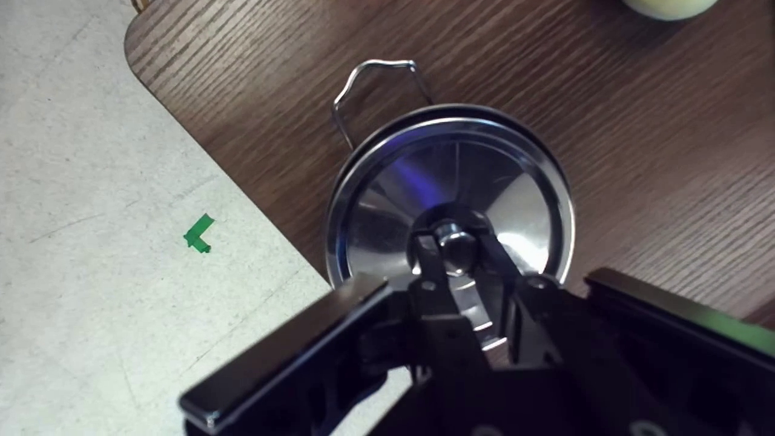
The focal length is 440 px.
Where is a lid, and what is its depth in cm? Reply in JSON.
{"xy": [453, 155], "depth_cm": 17.5}
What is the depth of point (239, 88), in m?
0.185
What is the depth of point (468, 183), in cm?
17.9
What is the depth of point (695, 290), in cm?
22.1
